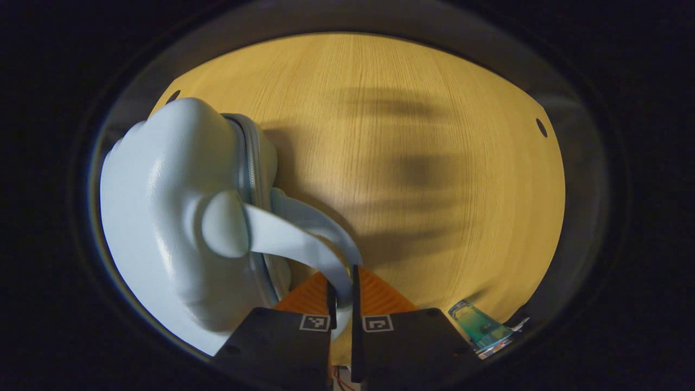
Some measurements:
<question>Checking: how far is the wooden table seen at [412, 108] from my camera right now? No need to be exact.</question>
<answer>18 centimeters</answer>
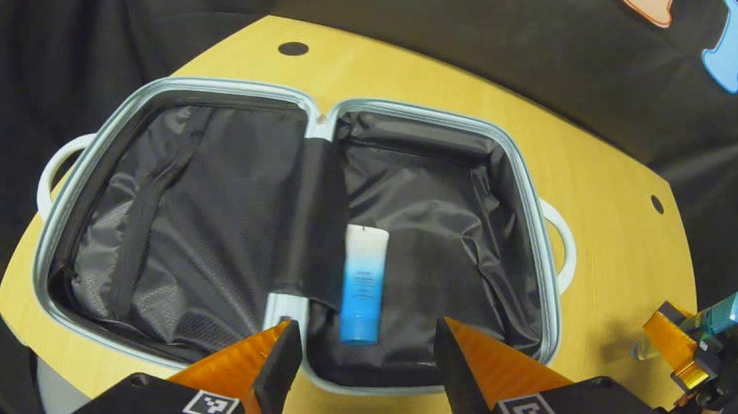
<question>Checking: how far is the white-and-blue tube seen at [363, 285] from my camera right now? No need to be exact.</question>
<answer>26 centimeters</answer>
